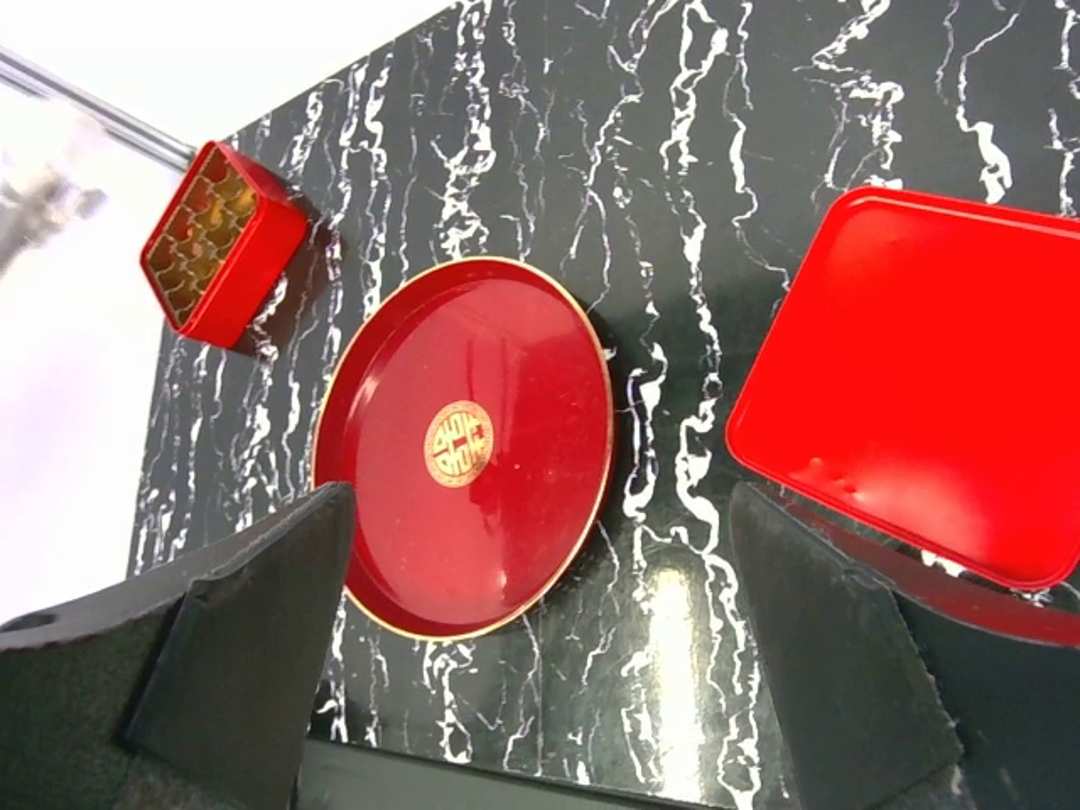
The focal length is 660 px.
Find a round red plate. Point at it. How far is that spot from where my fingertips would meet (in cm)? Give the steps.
Where the fingertips would meet: at (538, 498), depth ≈ 14.9 cm
Round red plate: at (466, 422), depth ≈ 53.6 cm
Ahead = object depth - fingertip depth = 53.6 - 14.9 = 38.7 cm
Right of the fingertips ≈ -6.3 cm
Down from the fingertips ≈ -1.1 cm
Total distance = √(ahead² + right² + down²) = √(38.7² + (-6.3)² + (-1.1)²) = 39.2 cm
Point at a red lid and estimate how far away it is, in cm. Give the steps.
Pixel: (908, 397)
Edge pixels: (884, 531), (1028, 213)
Apparent span = √((1028 - 884)² + (531 - 213)²) = 349 px
Actual span ≈ 18.9 cm
Depth = focal length × actual span / apparent span = 660 × 18.9 / 349 = 35.7 cm
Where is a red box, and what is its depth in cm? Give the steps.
Pixel: (226, 210)
Edge pixels: (171, 323), (266, 170)
Apparent span = √((266 - 171)² + (323 - 170)²) = 180 px
Actual span ≈ 20.3 cm
Depth = focal length × actual span / apparent span = 660 × 20.3 / 180 = 74.4 cm
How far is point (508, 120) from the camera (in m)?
0.591
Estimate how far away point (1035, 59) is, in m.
0.372
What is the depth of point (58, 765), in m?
0.062
